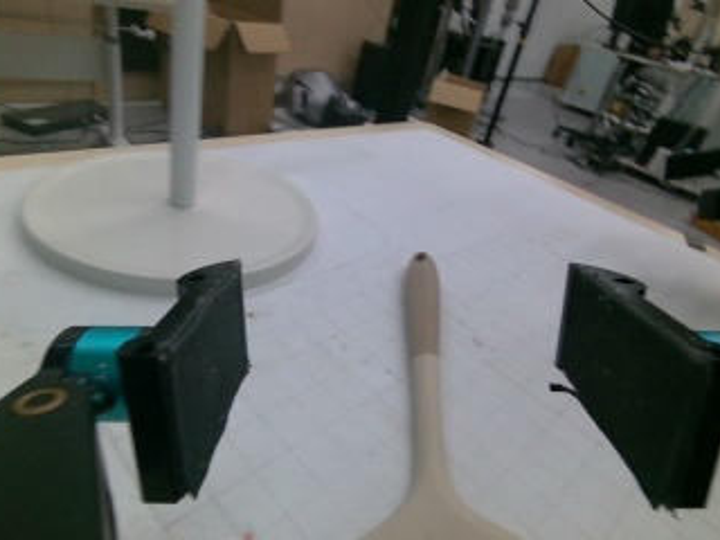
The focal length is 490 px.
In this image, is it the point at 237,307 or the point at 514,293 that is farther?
the point at 514,293

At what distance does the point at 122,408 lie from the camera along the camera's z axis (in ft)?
0.24

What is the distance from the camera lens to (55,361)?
75 mm

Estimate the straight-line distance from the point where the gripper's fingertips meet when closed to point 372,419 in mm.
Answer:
150

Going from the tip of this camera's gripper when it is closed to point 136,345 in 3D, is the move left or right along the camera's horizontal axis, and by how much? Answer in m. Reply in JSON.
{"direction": "left", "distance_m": 0.040}

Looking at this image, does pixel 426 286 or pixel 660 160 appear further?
pixel 660 160

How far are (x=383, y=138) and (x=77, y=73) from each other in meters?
1.64

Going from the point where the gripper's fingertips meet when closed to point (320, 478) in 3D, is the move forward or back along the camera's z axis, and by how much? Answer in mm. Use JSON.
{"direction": "forward", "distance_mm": 100}

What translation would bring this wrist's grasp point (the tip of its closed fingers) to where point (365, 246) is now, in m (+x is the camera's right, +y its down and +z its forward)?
(-0.004, -0.027, 0.283)

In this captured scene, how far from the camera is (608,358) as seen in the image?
3.51 inches

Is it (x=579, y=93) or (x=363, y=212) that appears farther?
(x=579, y=93)

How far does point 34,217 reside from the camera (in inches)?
12.44

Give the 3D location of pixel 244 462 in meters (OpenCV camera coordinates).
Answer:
(-0.051, 0.084, 0.212)

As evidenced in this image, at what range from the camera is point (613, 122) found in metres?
3.59

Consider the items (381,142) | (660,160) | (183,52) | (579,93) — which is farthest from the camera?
(579,93)

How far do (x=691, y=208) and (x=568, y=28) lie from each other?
2.69 m

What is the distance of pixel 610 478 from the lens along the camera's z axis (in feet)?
0.81

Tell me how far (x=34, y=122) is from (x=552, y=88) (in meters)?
4.72

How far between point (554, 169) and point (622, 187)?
17.81 inches

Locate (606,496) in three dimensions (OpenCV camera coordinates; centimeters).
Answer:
(12.0, 11.0, 23.7)

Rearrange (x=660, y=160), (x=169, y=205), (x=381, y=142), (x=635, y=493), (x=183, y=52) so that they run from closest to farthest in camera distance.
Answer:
1. (x=635, y=493)
2. (x=183, y=52)
3. (x=169, y=205)
4. (x=381, y=142)
5. (x=660, y=160)

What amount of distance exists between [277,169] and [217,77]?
194.1 centimetres

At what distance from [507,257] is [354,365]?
8.48 inches

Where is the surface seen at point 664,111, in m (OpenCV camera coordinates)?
(2.163, -1.127, 3.460)

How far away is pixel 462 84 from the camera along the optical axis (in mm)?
2784

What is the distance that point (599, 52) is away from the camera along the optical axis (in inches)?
143.87

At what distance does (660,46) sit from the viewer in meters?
3.29
